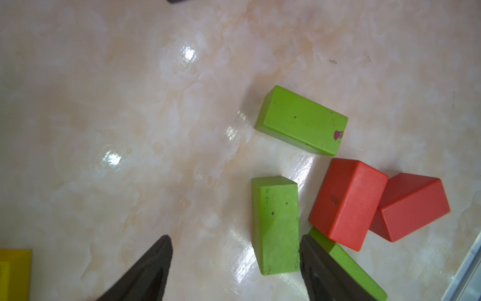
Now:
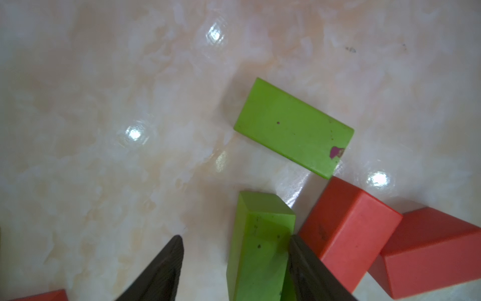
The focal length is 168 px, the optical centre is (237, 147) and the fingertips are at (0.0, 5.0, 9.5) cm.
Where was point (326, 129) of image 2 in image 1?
[329, 118]
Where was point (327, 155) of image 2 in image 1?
[332, 137]
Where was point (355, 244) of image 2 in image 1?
[360, 202]
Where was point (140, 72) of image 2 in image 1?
[170, 88]
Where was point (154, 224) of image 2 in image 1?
[190, 220]
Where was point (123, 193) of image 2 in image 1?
[160, 196]
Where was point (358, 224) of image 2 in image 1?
[360, 186]
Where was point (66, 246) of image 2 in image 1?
[105, 256]
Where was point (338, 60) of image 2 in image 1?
[325, 69]
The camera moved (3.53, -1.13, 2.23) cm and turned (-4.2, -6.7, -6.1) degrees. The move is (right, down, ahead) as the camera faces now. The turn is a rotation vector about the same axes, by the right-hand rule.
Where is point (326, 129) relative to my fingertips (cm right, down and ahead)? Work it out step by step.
In image 1: (329, 118)
Lens distortion: small
Without the rotation = (329, 118) rotated by (4.2, 6.7, 6.1) degrees = (362, 114)
Disparity in x = 362 − 326 = 36 px
Pixels from centre = 362 − 237 = 125 px
Depth = (focal length × move right − pixels from centre × move ahead) / disparity = (168 × 3.53 − 125 × 2.23) / 36 = (593.04 − 278.75) / 36 = 314.29 / 36 = 8.7 cm
Right of the camera = (x − centre x) × depth / focal length = (326 − 237) × 8.7 / 168 = 4.6 cm
Down from the camera = (y − centre y) × depth / focal length = (129 − 147) × 8.7 / 168 = -0.9 cm
From the fingertips = (right, down, depth) − fingertips = (4.6, -0.9, 8.7) − (0.0, 5.0, 9.5) = (4.6, -5.9, -0.8) cm
Would the fingertips close on that exact spot? no
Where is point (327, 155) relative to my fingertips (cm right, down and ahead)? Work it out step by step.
In image 1: (332, 137)
Lens distortion: small
Without the rotation = (332, 137) rotated by (4.2, 6.7, 6.1) degrees = (362, 135)
Disparity in x = 362 − 327 = 35 px
Pixels from centre = 362 − 237 = 125 px
Depth = (focal length × move right − pixels from centre × move ahead) / disparity = (168 × 3.53 − 125 × 2.23) / 35 = (593.04 − 278.75) / 35 = 314.29 / 35 = 9.0 cm
Right of the camera = (x − centre x) × depth / focal length = (327 − 237) × 9.0 / 168 = 4.8 cm
Down from the camera = (y − centre y) × depth / focal length = (155 − 147) × 9.0 / 168 = 0.4 cm
From the fingertips = (right, down, depth) − fingertips = (4.8, 0.4, 9.0) − (0.0, 5.0, 9.5) = (4.8, -4.6, -0.5) cm
Would the fingertips close on that exact spot? no
